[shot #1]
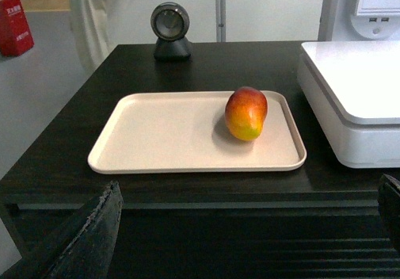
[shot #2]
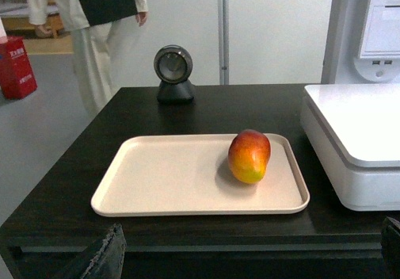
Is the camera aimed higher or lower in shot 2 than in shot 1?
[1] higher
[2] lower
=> [1] higher
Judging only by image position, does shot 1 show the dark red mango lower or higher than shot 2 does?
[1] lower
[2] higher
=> [2] higher
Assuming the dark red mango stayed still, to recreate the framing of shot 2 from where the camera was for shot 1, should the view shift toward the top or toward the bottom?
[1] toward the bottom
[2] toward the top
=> [2] toward the top
